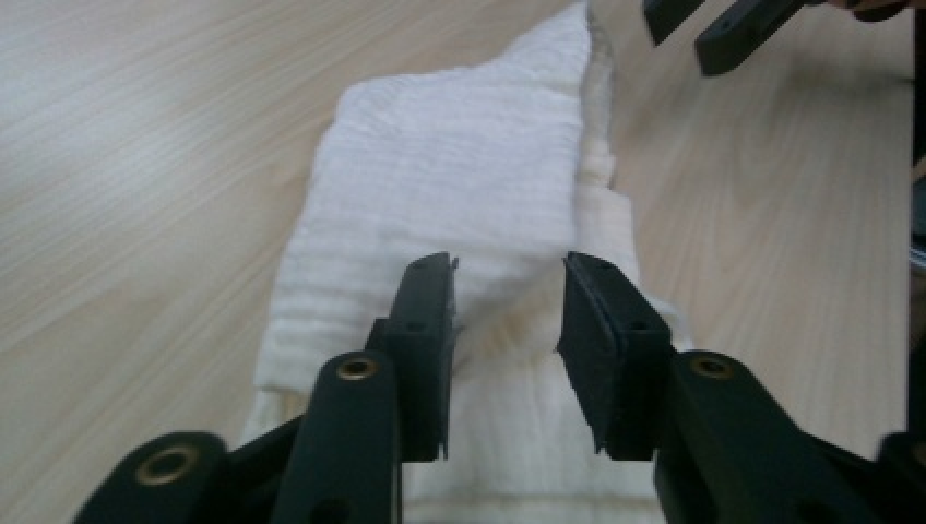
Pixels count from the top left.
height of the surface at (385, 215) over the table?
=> 27 mm
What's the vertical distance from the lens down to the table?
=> 154 mm
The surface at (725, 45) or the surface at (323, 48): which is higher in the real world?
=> The surface at (725, 45)
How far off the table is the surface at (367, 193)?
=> 26 mm
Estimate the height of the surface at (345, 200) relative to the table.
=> 24 mm
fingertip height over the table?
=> 58 mm
